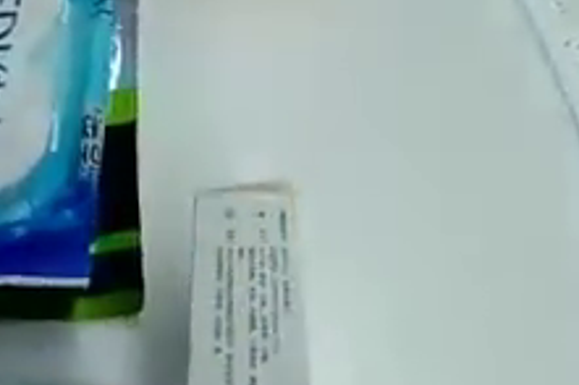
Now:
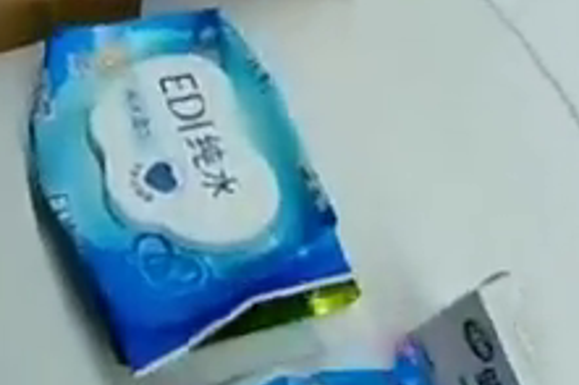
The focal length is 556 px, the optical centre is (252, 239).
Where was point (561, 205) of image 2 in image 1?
[520, 257]
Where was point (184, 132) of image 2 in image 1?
out of view
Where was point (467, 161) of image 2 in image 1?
[392, 164]
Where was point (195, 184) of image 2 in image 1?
out of view
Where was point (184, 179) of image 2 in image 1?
out of view
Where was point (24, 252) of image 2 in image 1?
out of view
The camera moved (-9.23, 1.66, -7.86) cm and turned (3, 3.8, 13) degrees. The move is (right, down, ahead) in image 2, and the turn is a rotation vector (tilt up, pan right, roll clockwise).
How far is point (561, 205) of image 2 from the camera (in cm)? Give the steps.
In image 1: (520, 257)
Lens distortion: too large to triangulate
Estimated depth ≈ 31.5 cm
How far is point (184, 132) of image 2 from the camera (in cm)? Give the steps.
In image 1: out of view, so can't triangulate
Estimated depth ≈ 24.7 cm
